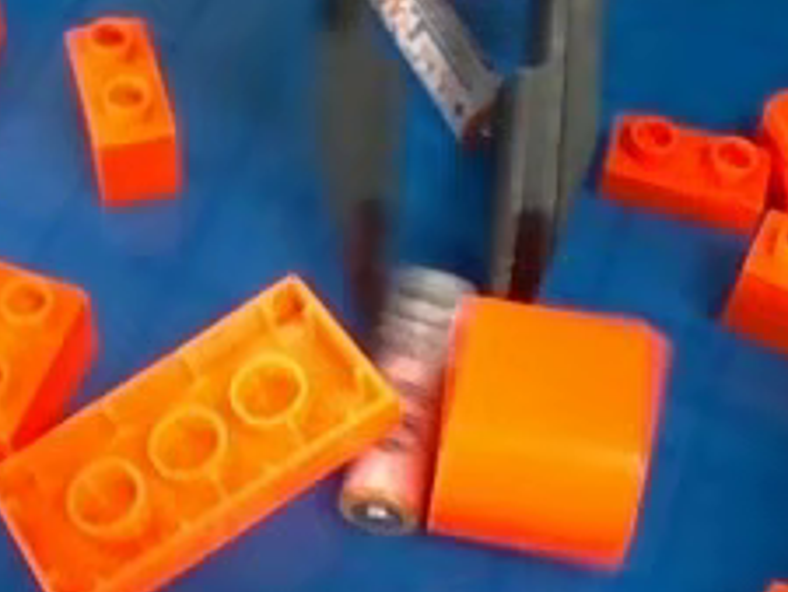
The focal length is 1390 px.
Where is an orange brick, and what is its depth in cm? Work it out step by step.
Position in the image: (267, 401)
Opposite edges: (27, 560), (356, 346)
Span in the image = √((356 - 27)² + (560 - 346)²) = 392 px
Real span ≈ 6.1 cm
Distance from the camera = focal length · real span / span in the image = 1390 · 6.1 / 392 = 21.6 cm
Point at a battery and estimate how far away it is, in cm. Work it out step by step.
Position in the image: (383, 488)
Opposite edges: (377, 529), (431, 272)
Span in the image = √((431 - 377)² + (529 - 272)²) = 263 px
Real span ≈ 4.5 cm
Distance from the camera = focal length · real span / span in the image = 1390 · 4.5 / 263 = 23.8 cm
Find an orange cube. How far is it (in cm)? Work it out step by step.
Position in the image: (548, 390)
Opposite edges: (526, 546), (569, 309)
Span in the image = √((569 - 526)² + (546 - 309)²) = 241 px
Real span ≈ 3.7 cm
Distance from the camera = focal length · real span / span in the image = 1390 · 3.7 / 241 = 21.3 cm
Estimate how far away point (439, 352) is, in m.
0.227
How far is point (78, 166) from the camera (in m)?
0.267
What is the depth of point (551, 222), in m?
0.234
